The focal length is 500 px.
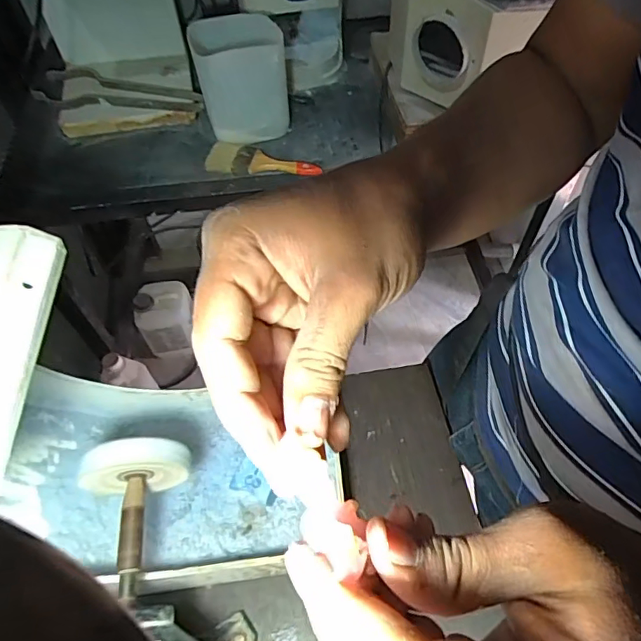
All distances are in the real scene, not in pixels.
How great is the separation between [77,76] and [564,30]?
3.023ft

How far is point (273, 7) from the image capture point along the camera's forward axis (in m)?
0.89

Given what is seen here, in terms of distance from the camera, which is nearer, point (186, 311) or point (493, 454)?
point (493, 454)

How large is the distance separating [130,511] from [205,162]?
606 mm

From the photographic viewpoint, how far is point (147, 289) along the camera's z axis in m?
1.35

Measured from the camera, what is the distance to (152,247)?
64.71 inches

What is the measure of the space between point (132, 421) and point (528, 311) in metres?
0.47

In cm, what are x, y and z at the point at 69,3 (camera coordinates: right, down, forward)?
(-42.0, -53.9, 84.1)

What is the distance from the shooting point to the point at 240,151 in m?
0.87

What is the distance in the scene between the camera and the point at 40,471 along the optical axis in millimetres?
545

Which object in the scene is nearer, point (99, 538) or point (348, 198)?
point (348, 198)

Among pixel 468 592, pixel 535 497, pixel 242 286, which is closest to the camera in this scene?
pixel 468 592

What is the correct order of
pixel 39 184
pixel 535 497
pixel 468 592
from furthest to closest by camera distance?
1. pixel 39 184
2. pixel 535 497
3. pixel 468 592

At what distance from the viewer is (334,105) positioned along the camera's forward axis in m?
0.98

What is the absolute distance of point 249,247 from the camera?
194 millimetres

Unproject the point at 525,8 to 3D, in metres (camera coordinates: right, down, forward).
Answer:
(0.294, -0.448, 0.656)

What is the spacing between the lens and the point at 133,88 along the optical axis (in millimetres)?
944

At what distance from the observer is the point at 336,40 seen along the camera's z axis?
101.1cm

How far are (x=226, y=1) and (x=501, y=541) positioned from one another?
1.25m

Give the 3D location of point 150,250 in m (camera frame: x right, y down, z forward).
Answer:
(-0.542, -0.232, 1.646)

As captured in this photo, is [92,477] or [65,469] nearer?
[92,477]

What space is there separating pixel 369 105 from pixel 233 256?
2.982 ft

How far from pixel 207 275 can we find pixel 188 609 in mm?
452
